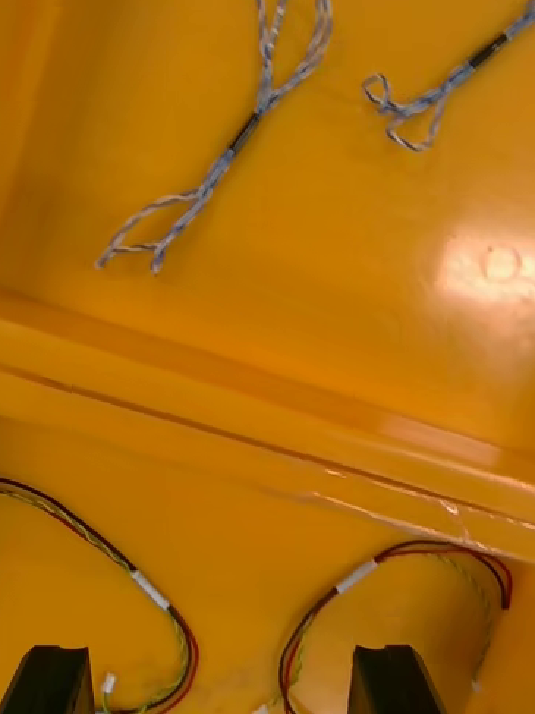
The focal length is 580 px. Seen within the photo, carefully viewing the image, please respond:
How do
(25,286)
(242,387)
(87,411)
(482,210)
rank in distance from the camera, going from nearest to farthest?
(87,411)
(242,387)
(25,286)
(482,210)

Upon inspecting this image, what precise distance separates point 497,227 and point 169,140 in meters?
0.16

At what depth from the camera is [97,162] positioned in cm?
25.2

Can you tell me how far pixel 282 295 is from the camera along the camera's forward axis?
0.891ft

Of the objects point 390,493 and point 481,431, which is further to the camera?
point 481,431

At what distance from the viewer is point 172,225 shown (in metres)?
0.26

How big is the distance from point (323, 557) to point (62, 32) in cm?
26.9

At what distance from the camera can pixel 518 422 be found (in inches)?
11.77

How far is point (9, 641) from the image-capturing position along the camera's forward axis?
0.877 feet

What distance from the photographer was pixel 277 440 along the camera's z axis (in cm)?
21.3

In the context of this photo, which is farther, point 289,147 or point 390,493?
point 289,147

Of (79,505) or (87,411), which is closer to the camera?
(87,411)

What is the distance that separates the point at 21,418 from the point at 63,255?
0.09 meters

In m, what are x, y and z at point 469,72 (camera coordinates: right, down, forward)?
(0.090, -0.127, 0.269)

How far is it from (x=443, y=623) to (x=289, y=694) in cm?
8.9

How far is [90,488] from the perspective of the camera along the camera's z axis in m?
0.27

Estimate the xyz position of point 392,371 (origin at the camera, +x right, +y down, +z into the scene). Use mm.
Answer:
(60, 7, 285)

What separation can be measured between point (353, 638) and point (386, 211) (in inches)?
8.43

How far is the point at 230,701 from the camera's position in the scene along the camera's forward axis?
28.9 centimetres

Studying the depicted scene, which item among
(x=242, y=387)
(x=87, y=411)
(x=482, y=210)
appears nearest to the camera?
(x=87, y=411)

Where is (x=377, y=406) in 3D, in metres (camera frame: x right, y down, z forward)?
(0.053, 0.024, 0.285)

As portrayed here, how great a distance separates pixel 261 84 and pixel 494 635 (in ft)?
0.98

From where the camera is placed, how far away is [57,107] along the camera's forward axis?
0.25 metres
